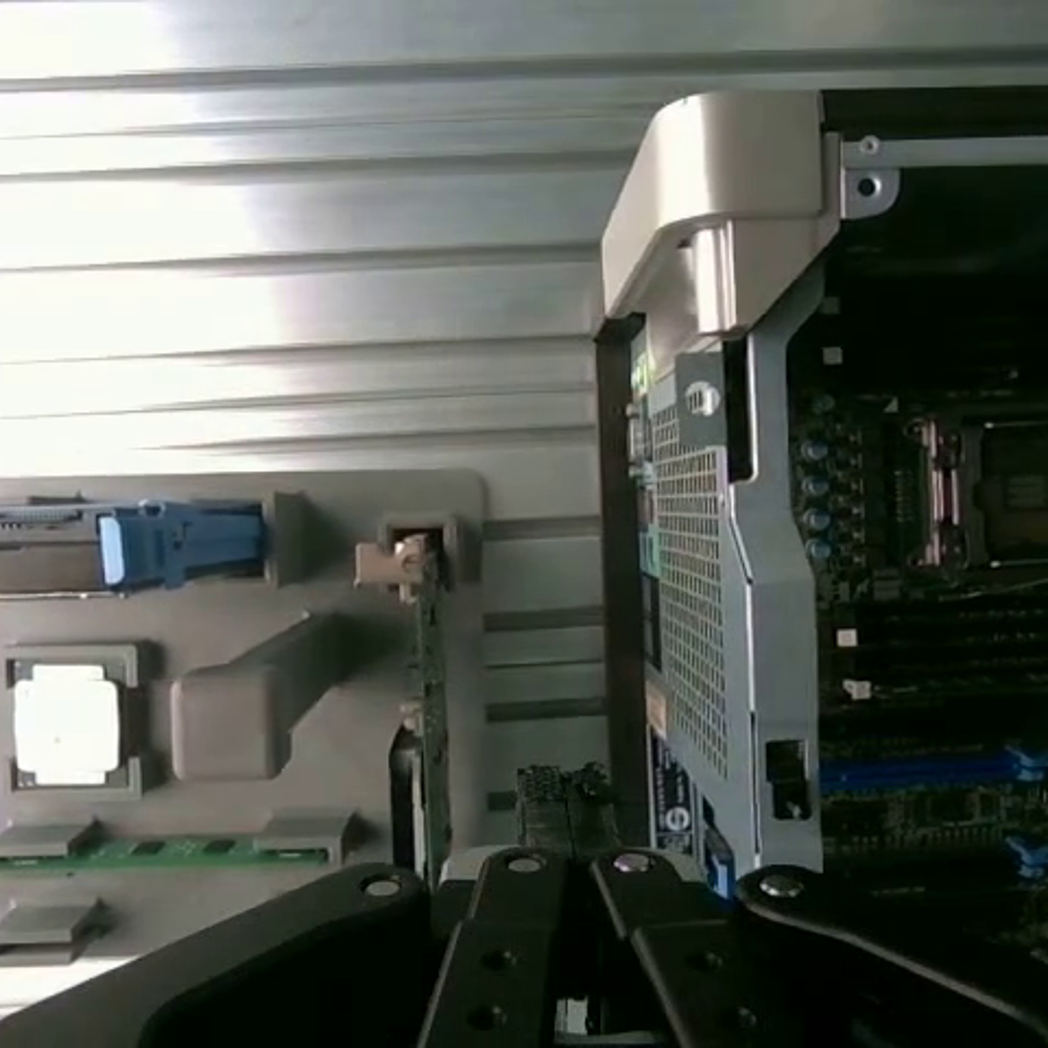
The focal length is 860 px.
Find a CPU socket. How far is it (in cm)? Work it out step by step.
Position in the image: (1022, 479)
Endpoints: (1016, 402), (1020, 576)
Apparent size = √((1020 - 1016)² + (576 - 402)²) = 174 px
Actual size ≈ 7.4 cm
Distance = focal length × actual size / apparent size = 860 × 7.4 / 174 = 36.6 cm
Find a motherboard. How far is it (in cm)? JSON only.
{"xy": [1009, 437], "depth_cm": 36.0}
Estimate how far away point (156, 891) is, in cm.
37.0
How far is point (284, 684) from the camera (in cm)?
24.2
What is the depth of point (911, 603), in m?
0.360
